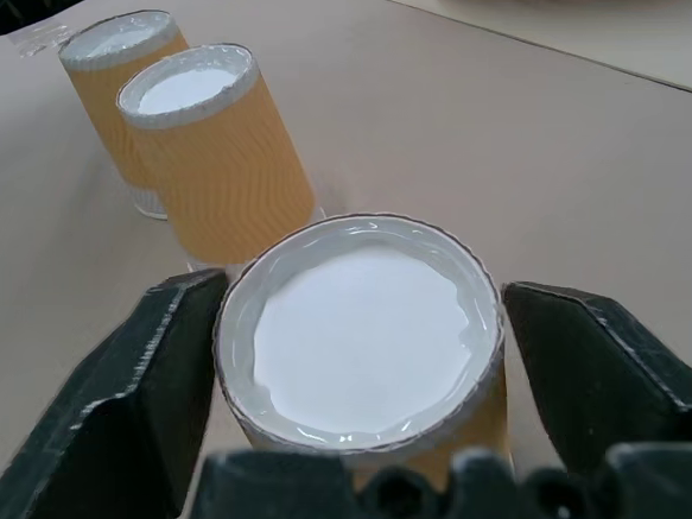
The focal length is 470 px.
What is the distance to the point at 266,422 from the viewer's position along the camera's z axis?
0.242ft

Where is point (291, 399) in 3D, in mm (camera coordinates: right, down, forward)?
(-9, 23, 77)

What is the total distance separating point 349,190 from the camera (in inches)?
9.62

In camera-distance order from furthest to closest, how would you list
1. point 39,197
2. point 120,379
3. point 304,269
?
1. point 39,197
2. point 304,269
3. point 120,379

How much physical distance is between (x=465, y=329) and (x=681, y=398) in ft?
0.106

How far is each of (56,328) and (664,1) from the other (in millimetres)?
425

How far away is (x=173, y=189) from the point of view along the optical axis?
178mm

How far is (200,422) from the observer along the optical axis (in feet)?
0.270

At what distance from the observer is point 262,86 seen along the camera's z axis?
0.176m

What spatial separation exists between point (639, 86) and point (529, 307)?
236 mm

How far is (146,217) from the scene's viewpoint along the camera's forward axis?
0.260 meters

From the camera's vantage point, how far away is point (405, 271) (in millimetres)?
98

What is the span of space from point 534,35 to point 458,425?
330 mm

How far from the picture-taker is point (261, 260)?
0.103 m

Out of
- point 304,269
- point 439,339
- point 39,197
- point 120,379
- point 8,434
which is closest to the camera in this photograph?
point 120,379

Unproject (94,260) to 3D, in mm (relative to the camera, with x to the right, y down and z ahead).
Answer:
(-132, 1, 242)

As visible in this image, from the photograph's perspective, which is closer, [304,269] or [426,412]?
[426,412]

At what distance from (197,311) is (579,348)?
66 millimetres

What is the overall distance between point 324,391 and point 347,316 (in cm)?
1.8

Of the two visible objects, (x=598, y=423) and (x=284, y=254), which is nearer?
(x=598, y=423)

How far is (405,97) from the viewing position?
0.300 m

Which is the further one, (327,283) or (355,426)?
(327,283)

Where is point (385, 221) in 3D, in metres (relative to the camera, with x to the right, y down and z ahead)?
(0.009, -0.009, 0.106)
